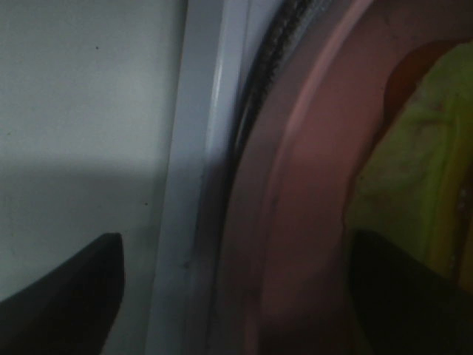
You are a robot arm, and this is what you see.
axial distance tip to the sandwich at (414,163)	0.8 centimeters
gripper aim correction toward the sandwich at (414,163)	right 5.7 centimeters, up 3.0 centimeters
